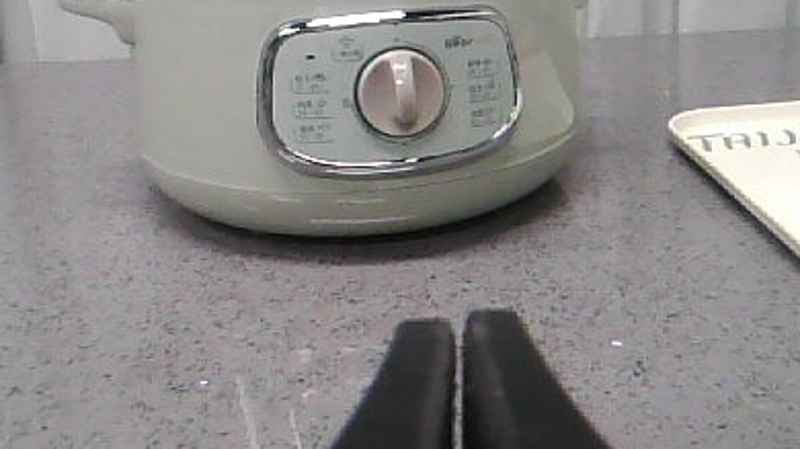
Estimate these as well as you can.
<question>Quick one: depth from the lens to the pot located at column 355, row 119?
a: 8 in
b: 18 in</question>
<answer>b: 18 in</answer>
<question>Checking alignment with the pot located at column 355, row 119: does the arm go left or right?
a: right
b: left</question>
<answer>b: left</answer>
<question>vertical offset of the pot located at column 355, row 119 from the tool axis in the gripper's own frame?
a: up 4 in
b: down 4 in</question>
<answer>b: down 4 in</answer>
